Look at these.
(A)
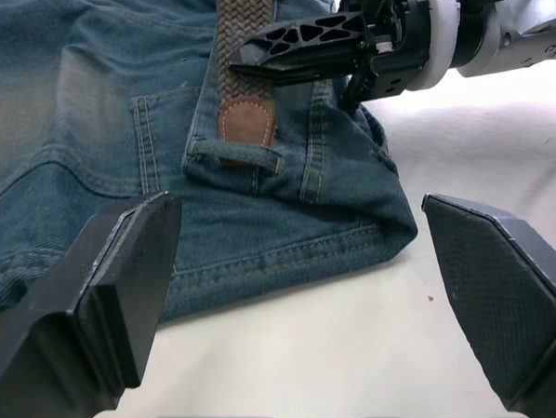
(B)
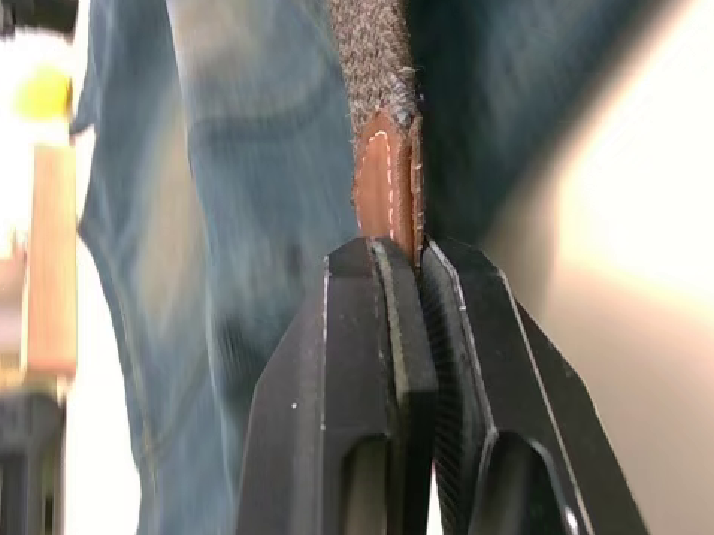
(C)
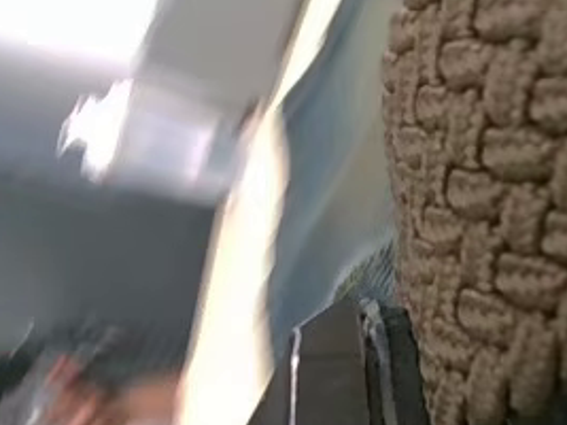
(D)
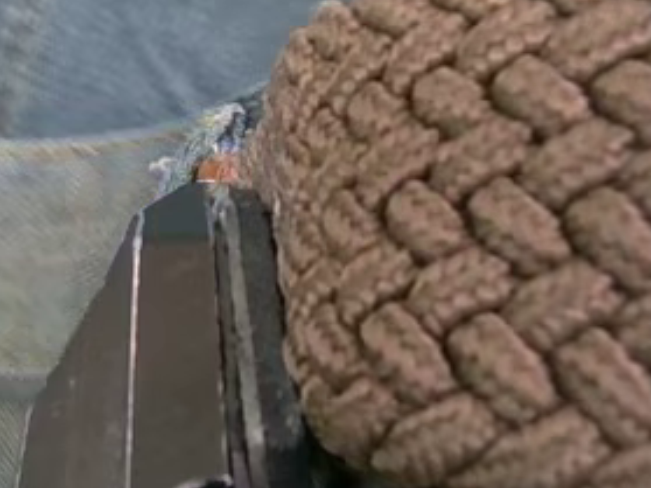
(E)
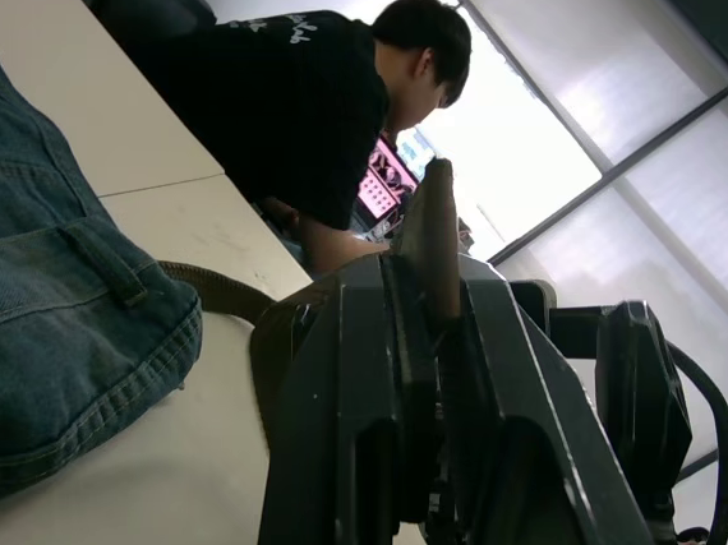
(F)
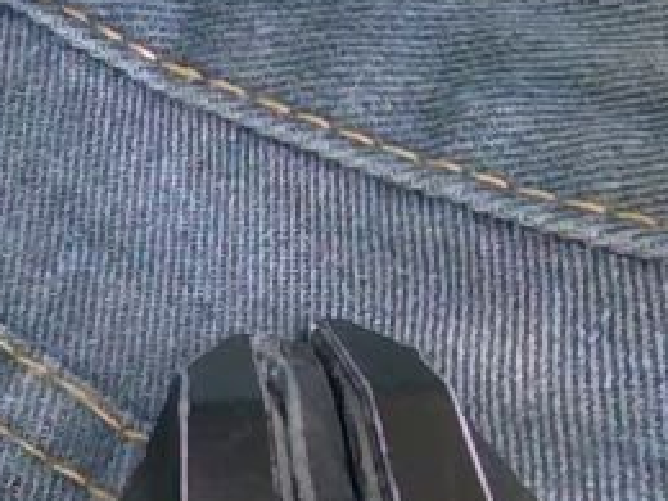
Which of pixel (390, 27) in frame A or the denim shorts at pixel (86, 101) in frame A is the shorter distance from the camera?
Pixel (390, 27) in frame A

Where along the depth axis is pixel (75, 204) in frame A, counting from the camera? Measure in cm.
Around 18.4cm

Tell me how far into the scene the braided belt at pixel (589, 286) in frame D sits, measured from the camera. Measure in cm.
Around 5.9cm

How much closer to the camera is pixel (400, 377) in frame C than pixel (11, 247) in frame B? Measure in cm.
46.6cm

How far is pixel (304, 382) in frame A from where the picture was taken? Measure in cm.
Around 16.3cm

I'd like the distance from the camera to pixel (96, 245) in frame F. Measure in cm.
Around 10.4cm

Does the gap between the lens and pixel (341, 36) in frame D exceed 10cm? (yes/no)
No

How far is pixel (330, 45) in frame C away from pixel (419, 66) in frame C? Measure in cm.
Around 46.6cm

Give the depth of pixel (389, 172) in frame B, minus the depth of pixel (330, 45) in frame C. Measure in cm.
-43.7cm

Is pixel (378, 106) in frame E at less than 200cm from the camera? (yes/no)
Yes

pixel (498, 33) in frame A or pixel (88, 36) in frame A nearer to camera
Pixel (498, 33) in frame A

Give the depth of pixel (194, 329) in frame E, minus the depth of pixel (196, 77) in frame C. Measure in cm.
-55.5cm

